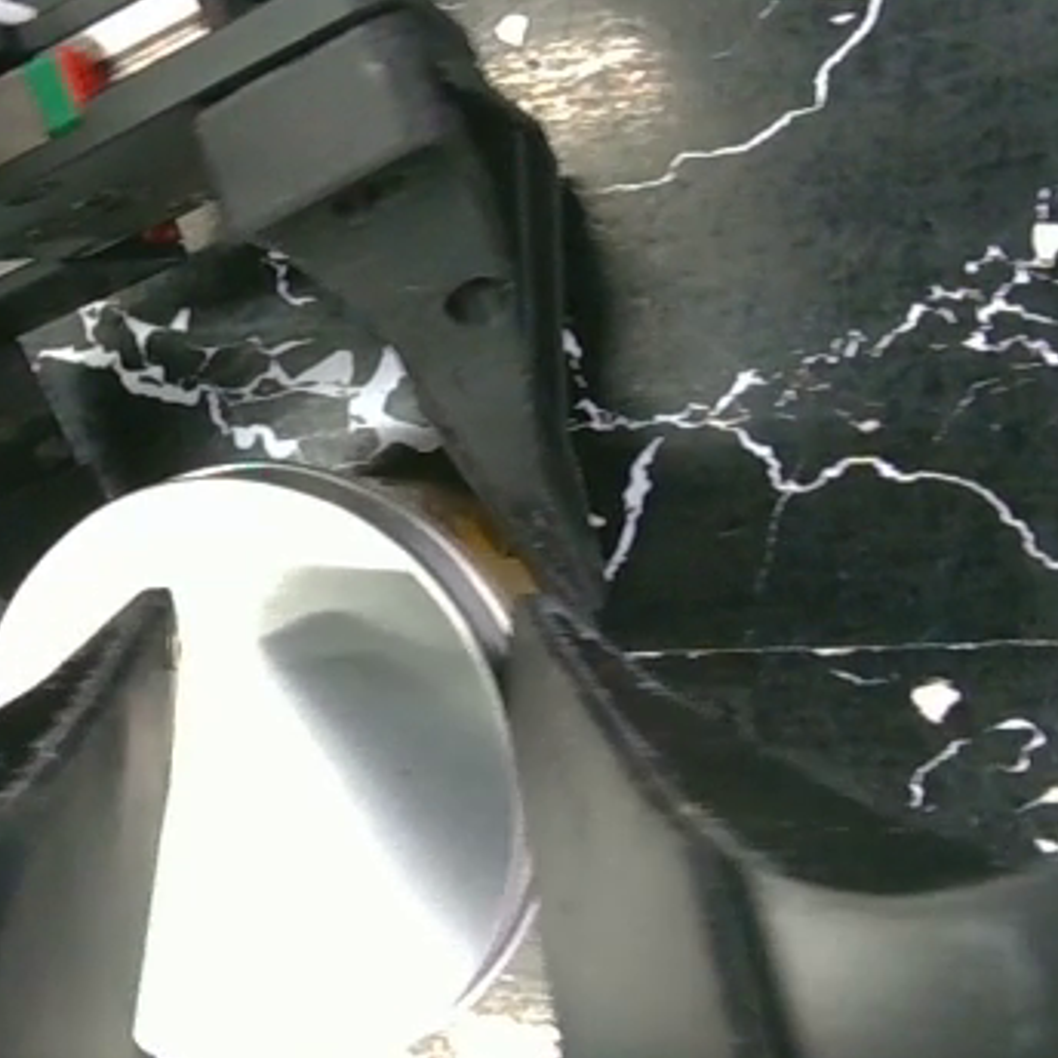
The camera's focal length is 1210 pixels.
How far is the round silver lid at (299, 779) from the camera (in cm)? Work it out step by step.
Physical size ~ 7.9 cm
Opposite edges: (161, 487), (420, 1035)
Size in the image = sqrt((420 - 161)**2 + (1035 - 487)**2) = 606 px
Distance from the camera = focal length * physical size / size in the image = 1210 * 7.9 / 606 = 15.8 cm
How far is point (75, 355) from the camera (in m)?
0.248
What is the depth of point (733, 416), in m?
0.207
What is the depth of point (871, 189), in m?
0.199
